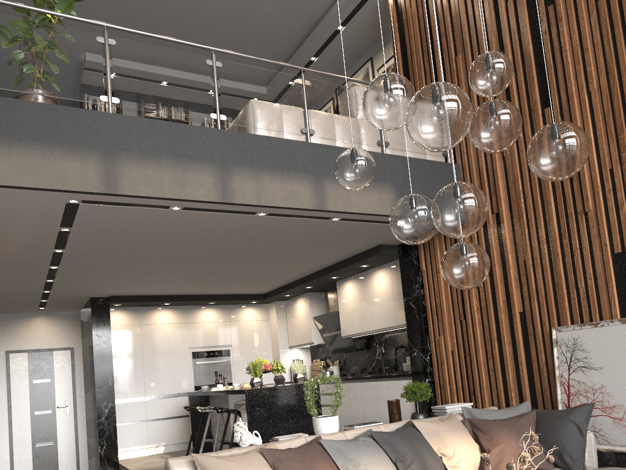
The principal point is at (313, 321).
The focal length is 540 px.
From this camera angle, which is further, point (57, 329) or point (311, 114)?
point (57, 329)

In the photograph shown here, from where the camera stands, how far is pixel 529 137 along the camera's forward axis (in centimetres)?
476

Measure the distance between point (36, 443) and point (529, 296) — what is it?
7551 mm

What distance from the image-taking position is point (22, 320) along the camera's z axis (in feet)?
28.0

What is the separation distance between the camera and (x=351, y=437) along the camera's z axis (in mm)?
3951

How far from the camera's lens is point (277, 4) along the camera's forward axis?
6.82m

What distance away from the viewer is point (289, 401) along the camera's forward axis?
19.6 feet

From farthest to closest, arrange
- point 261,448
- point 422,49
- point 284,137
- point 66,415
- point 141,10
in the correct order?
point 66,415 > point 141,10 > point 422,49 > point 284,137 > point 261,448

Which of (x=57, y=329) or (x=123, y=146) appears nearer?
(x=123, y=146)

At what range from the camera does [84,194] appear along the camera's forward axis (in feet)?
12.2

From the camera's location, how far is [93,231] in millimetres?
4614

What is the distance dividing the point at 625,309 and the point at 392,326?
2.98 metres

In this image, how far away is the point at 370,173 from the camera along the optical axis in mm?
2368

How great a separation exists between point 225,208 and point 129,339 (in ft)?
15.2

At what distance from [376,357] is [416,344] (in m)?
1.76

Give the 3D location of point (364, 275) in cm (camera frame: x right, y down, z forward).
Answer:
(69, -63, 721)

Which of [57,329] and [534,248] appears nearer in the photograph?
[534,248]

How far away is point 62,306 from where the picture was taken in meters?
8.30

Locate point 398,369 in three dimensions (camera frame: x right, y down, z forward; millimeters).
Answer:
(1171, 642, 7297)

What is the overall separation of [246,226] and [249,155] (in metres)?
0.73

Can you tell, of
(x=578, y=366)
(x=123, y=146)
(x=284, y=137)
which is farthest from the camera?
(x=284, y=137)

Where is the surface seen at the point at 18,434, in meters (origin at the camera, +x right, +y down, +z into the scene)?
(-4.57, 1.73, 8.30)

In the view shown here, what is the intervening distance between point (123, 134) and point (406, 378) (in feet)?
13.1
